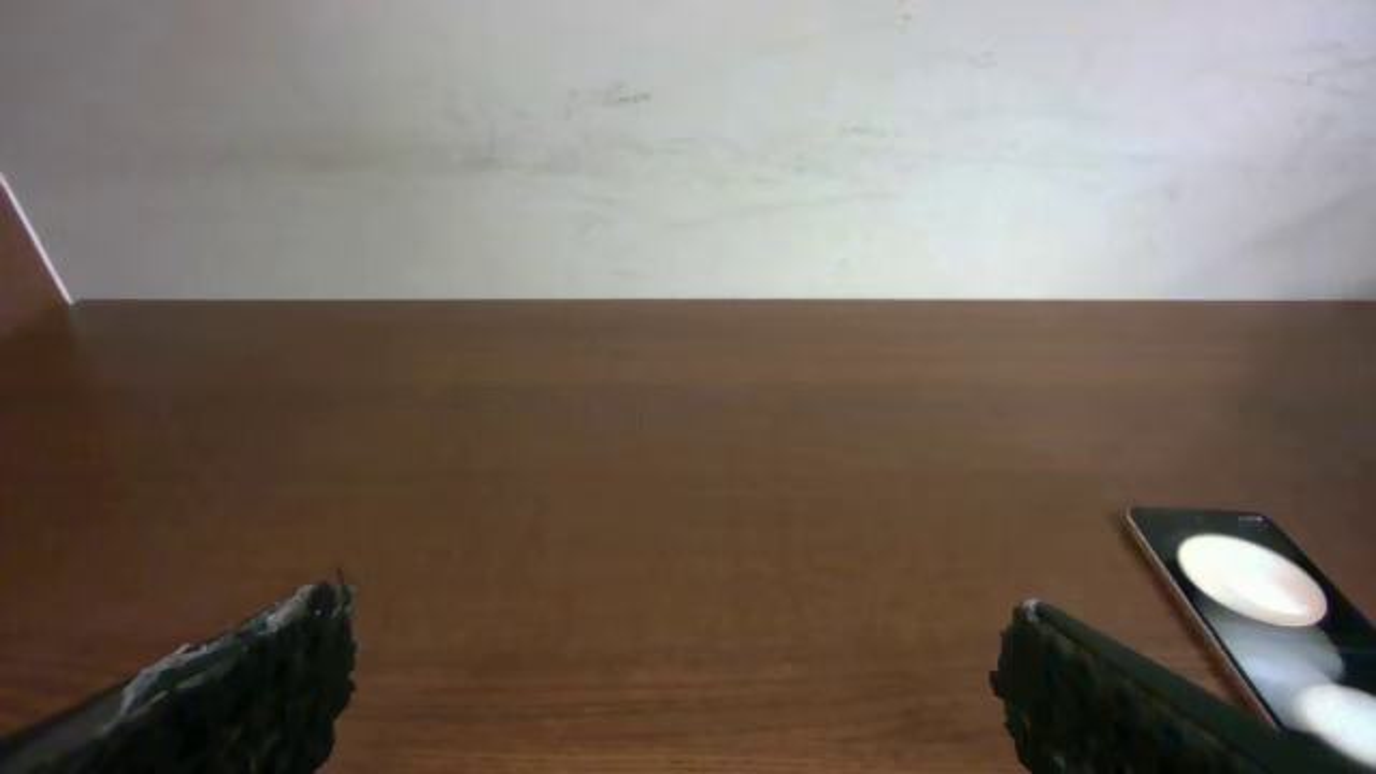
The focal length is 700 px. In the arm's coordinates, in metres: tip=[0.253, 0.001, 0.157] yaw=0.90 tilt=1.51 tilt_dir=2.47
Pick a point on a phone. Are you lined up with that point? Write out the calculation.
Phone: pixel (1286, 631)
Spot straight below the gripper: below the image
Gap right in the image ≈ 0.260 m
Gap up in the image ≈ 0.144 m
Image right, in the arm's axes = (cos(yaw), sin(yaw)) = (cos(0.90), sin(0.90)) = (0.622, 0.783)
Image up, in the arm's axes = (-sin(yaw), cos(yaw)) = (-0.783, 0.622)
Move = gap right * image right + gap up * image up = 0.260 * (0.622, 0.783) + 0.144 * (-0.783, 0.622) = (0.049, 0.293) m
New position = tip + move = (0.253, 0.001) + (0.049, 0.293) = (0.302, 0.294) m
Length of the move = sqrt(0.049^2 + 0.293^2) = 0.297 m
Lined up (within 0.02 m)? 0.297 >= 0.02, so no
